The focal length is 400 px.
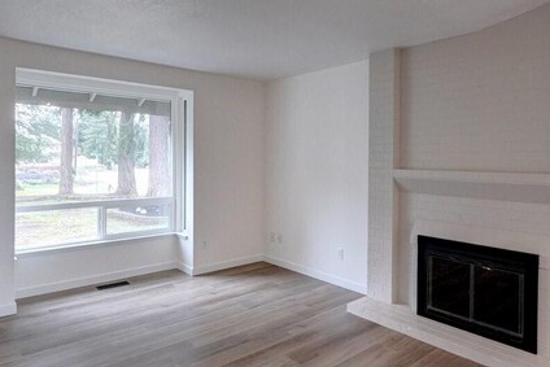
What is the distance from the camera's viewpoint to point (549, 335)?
8.63ft

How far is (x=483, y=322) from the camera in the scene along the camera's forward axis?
3.01 m

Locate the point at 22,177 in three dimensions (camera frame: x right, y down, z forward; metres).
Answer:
(-2.51, -0.07, 4.21)

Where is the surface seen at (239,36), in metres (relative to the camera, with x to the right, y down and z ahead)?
(-0.30, -1.26, 3.39)

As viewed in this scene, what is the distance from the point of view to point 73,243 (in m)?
4.53

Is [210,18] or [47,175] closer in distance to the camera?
[210,18]

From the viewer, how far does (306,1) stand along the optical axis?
2.61 metres

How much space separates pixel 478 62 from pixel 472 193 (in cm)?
105

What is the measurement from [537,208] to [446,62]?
4.56 ft

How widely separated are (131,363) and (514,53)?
354 cm

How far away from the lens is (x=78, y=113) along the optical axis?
4.46 m

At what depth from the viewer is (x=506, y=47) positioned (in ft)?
9.36

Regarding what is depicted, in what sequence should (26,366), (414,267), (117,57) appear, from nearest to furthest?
(26,366)
(414,267)
(117,57)

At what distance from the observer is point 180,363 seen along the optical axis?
287cm

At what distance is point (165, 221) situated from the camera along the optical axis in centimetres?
519

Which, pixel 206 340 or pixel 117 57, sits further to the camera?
pixel 117 57

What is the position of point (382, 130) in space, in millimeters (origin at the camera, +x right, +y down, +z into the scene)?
(1019, -506, 3686)

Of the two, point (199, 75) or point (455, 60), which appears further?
point (199, 75)

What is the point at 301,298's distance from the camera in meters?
4.06

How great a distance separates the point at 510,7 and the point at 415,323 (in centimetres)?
251

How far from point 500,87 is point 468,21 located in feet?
1.84

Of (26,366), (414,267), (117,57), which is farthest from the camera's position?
(117,57)

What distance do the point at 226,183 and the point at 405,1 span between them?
3.22 m
